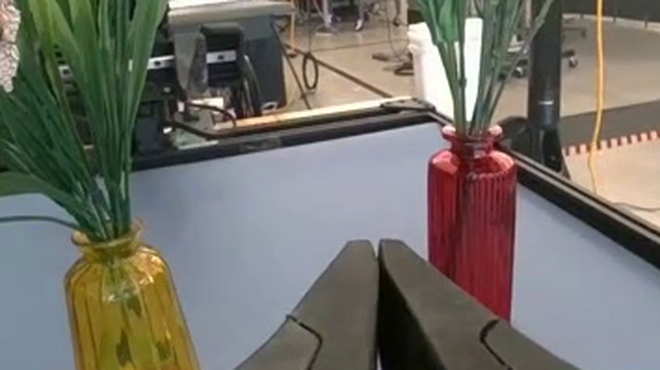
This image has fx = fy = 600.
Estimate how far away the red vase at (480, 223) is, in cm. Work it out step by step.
Physical size ≈ 5.2 cm
Opposite edges: (428, 223), (514, 223)
Apparent size = 514 - 428 = 86 px
Distance = focal length * physical size / apparent size = 600 * 5.2 / 86 = 36.3 cm
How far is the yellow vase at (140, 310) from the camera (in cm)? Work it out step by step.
Physical size ≈ 5.6 cm
Opposite edges: (71, 320), (178, 305)
Apparent size = sqrt((178 - 71)^2 + (320 - 305)^2) = 108 px
Distance = focal length * physical size / apparent size = 600 * 5.6 / 108 = 31.1 cm
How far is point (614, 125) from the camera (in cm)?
355.6
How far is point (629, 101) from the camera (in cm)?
389.7
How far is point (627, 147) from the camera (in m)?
3.268
